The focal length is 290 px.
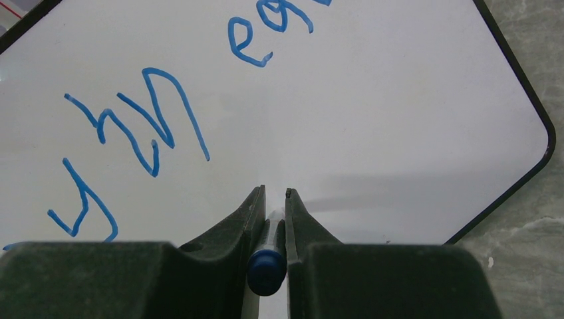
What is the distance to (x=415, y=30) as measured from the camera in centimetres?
18.9

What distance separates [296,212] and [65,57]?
0.163 metres

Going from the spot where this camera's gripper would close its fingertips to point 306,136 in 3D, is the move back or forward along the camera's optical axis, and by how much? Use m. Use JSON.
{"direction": "forward", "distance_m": 0.042}

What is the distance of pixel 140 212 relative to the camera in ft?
0.612

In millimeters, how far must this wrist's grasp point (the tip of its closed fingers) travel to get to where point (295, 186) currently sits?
49

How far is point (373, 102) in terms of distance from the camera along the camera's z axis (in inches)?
7.62

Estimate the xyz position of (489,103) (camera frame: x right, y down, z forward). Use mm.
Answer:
(146, -40, 206)

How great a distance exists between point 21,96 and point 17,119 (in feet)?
0.046

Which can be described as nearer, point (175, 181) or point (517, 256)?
point (175, 181)

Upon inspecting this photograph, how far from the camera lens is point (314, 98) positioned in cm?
18.8

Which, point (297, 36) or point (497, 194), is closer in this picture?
point (297, 36)

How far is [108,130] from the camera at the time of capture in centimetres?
17.5

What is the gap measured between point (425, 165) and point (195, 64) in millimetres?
171

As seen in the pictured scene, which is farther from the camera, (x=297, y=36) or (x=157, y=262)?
(x=297, y=36)

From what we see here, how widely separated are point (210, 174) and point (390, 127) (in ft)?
0.411

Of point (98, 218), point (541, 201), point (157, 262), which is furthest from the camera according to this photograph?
point (541, 201)

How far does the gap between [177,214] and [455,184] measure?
20.1cm

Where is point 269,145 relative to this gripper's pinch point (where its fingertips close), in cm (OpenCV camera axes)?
(-0.6, -2.7, 4.0)

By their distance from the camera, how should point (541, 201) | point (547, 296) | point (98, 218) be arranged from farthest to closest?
point (541, 201)
point (547, 296)
point (98, 218)

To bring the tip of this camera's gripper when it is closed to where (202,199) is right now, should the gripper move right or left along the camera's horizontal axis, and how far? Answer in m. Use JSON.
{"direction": "left", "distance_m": 0.050}

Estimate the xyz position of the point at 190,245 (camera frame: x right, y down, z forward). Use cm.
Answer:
(-2.6, 2.3, 7.7)

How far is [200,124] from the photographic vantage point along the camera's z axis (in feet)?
0.595

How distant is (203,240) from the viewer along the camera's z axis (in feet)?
0.266

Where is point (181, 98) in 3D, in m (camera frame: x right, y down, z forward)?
(-0.065, -0.037, 0.177)

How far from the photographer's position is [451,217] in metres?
0.219

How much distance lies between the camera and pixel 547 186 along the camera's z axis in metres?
0.236

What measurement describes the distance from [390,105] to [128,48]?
168 millimetres
